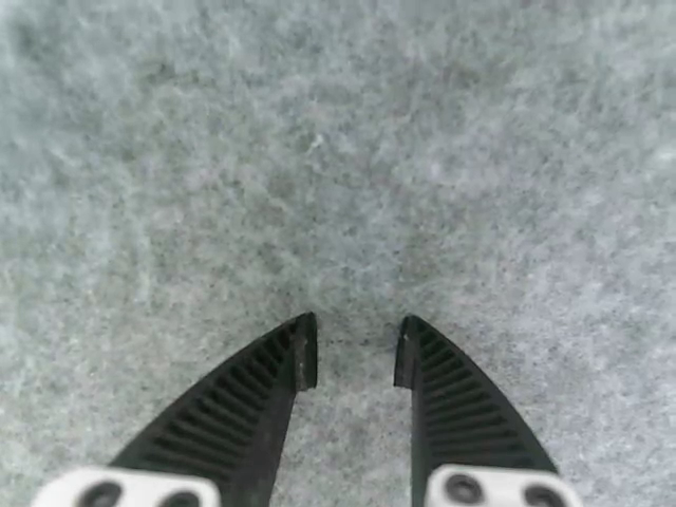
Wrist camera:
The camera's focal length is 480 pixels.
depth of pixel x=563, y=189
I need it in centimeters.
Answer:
about 10.6 cm
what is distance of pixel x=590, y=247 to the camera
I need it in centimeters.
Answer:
about 10.9 cm
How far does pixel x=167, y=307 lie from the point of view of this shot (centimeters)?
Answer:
about 11.2 cm
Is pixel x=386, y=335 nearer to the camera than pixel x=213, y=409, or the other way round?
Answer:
pixel x=213, y=409
